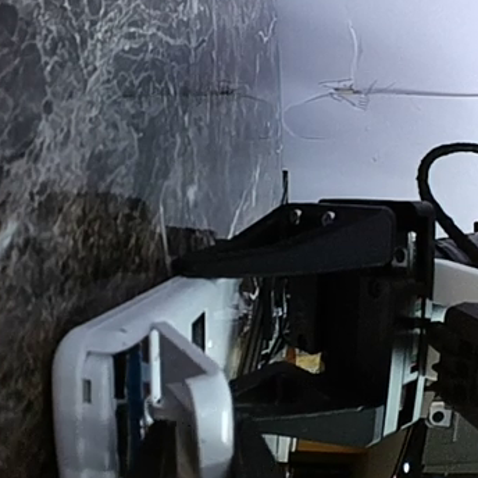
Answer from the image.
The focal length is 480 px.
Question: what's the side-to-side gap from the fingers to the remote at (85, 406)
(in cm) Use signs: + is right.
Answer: -2.4

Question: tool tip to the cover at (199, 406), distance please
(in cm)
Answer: 2.5

